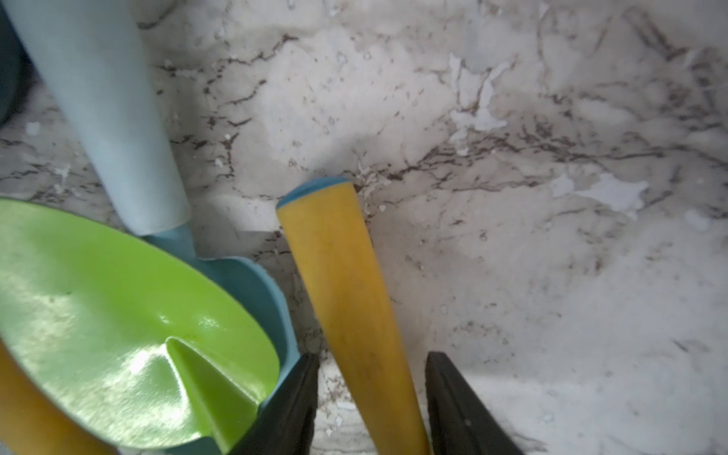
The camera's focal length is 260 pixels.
1. Between the point at (597, 334) and the point at (465, 388), what's closest to the camera?
the point at (465, 388)
2. How much is the distance from the point at (221, 170) to the point at (465, 388)?
0.106 meters
3. Estimate the camera's range to the point at (292, 400).
0.070 meters
4. What's the range from the camera to the point at (564, 272)?
0.095 meters
